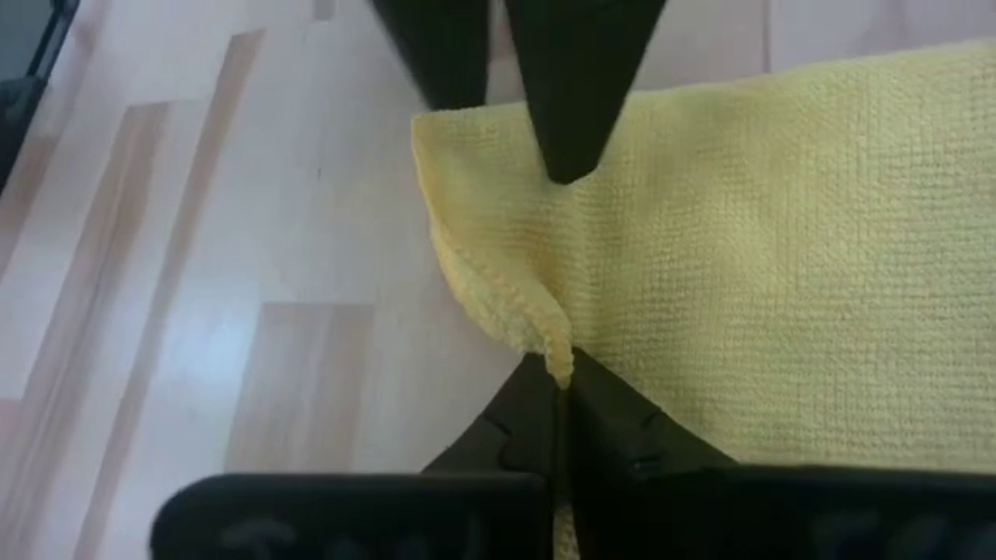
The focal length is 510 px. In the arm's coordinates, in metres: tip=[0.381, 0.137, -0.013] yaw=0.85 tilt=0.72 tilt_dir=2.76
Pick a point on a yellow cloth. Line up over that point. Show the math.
Yellow cloth: at (758, 263)
Where the gripper would land: (548, 368)
Gap right in the image ≈ 0.044 m
Gap up in the image ≈ 0.019 m
Image right, in the arm's axes = (cos(yaw), sin(yaw)) = (cos(0.85), sin(0.85)) = (0.660, 0.751)
Image up, in the arm's axes = (-sin(yaw), cos(yaw)) = (-0.751, 0.660)
Move = gap right × image right + gap up × image up = 0.044 × (0.660, 0.751) + 0.019 × (-0.751, 0.660) = (0.015, 0.046) m
New position = tip + move = (0.381, 0.137) + (0.015, 0.046) = (0.396, 0.183) m
Distance to move = √(0.015² + 0.046²) = 0.048 m
Lined up already (within 0.02 m)? 0.048 ≥ 0.02, so no
